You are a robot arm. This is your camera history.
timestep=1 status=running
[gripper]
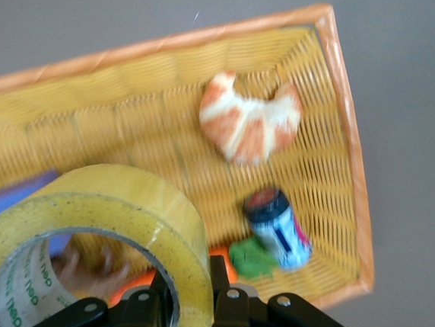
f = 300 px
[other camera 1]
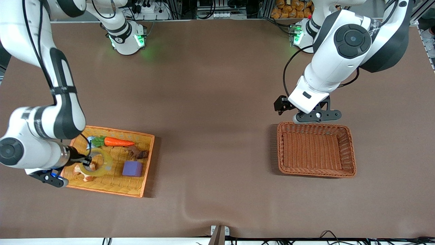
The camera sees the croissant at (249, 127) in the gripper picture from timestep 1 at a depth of 26.6 cm.
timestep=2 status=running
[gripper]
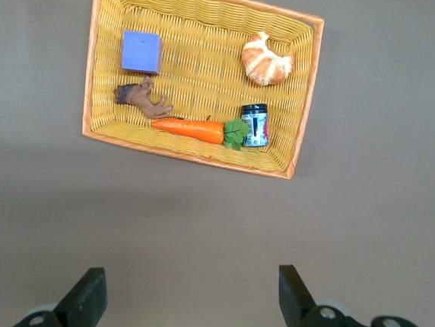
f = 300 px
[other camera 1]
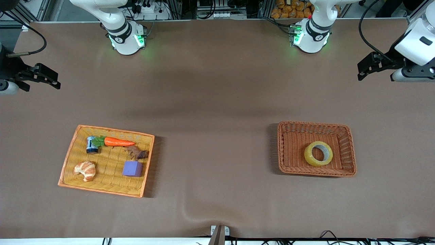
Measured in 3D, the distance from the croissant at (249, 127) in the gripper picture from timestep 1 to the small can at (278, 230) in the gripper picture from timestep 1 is 10.8 cm.
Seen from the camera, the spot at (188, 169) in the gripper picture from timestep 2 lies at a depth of 60.1 cm.
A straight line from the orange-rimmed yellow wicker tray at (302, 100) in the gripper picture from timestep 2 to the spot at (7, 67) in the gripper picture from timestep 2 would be 56.6 cm long.
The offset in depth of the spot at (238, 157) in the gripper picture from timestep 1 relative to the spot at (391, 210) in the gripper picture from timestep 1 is -9.2 cm.
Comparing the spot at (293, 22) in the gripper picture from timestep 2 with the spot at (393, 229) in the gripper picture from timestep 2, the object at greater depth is the spot at (393, 229) in the gripper picture from timestep 2.
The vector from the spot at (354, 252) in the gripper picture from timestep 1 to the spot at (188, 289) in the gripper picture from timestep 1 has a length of 24.6 cm.
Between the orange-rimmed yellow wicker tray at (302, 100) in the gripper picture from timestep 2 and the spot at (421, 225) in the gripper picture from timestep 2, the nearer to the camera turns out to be the orange-rimmed yellow wicker tray at (302, 100) in the gripper picture from timestep 2.
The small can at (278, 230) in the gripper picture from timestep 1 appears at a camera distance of 29.4 cm.
